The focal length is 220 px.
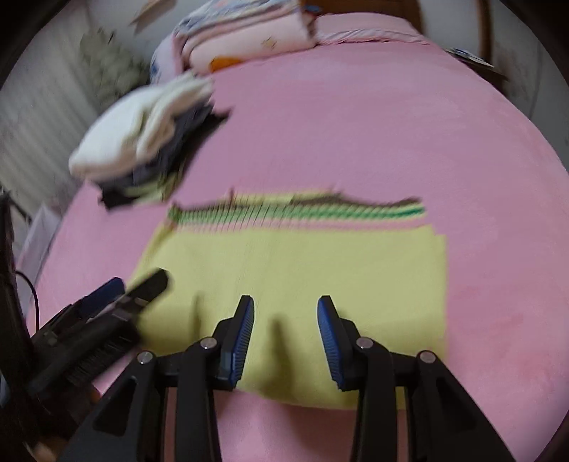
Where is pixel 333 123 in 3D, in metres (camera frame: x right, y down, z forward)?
(0.083, -0.205, 0.325)

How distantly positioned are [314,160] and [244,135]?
0.169 meters

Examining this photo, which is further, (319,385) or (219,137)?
(219,137)

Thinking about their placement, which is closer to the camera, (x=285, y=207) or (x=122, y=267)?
(x=285, y=207)

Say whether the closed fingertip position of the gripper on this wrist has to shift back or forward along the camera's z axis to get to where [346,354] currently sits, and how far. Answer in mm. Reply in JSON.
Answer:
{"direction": "back", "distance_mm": 57}

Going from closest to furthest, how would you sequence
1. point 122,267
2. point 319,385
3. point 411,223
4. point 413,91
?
point 319,385 → point 411,223 → point 122,267 → point 413,91

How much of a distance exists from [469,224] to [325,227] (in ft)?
0.562

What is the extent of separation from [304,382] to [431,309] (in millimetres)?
121

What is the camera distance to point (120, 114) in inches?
13.29

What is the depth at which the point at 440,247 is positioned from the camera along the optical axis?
7.02 inches

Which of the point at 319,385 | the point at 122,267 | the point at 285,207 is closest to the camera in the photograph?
the point at 319,385

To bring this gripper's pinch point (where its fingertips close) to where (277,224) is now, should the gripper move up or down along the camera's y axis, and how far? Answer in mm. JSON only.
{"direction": "up", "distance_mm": 58}

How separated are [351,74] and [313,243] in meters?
0.531

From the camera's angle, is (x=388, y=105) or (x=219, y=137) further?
(x=219, y=137)

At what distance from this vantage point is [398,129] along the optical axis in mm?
282

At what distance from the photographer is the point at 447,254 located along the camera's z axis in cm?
17.5

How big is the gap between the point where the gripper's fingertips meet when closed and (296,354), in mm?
61

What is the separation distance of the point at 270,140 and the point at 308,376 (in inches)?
13.26

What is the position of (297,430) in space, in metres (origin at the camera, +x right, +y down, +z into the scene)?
(0.011, 0.155, 0.134)

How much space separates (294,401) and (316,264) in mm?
121

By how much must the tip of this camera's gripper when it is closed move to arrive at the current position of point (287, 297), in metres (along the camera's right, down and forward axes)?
(0.001, 0.010, 0.059)

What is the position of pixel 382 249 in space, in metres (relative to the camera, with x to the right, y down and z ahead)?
(0.091, 0.005, 0.188)

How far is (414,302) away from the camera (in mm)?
157

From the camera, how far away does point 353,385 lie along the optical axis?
0.204 ft

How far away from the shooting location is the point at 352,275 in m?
0.184

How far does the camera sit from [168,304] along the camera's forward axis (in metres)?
0.207

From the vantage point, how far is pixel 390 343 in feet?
0.478
